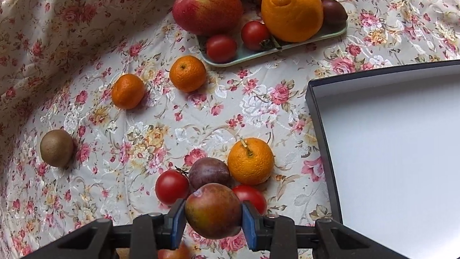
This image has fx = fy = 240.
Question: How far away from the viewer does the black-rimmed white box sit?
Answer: approximately 19.8 cm

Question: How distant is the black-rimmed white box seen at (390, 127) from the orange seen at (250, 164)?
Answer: approximately 15.6 cm

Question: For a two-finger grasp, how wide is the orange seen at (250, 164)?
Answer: approximately 4.1 cm

